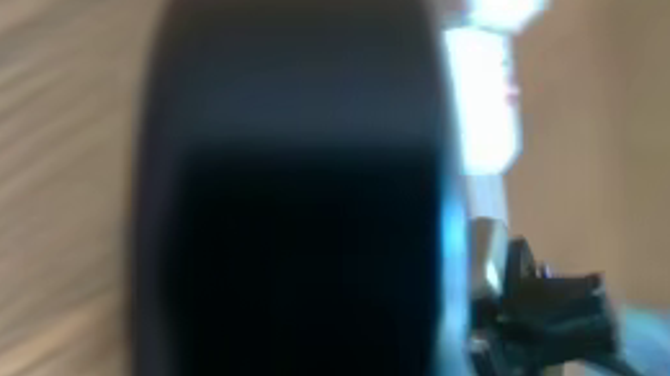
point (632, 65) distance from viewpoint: 89.3 cm
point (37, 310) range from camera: 29.4 cm
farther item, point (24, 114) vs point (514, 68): point (514, 68)
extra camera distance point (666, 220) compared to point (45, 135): 65.4 cm
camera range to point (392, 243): 4.8 cm
